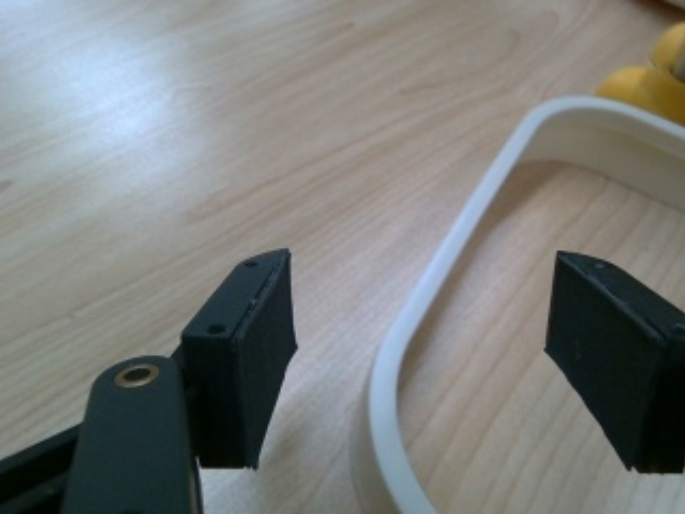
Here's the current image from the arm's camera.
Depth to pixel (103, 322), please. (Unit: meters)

approx. 0.142 meters

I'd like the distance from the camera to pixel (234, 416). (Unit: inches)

approx. 2.9 inches

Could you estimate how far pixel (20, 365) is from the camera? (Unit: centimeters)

approx. 13.4 centimeters

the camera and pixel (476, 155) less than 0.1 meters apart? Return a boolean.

false

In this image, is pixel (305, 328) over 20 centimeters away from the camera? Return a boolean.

false

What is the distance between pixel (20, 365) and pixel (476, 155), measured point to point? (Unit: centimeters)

approx. 17.4 centimeters

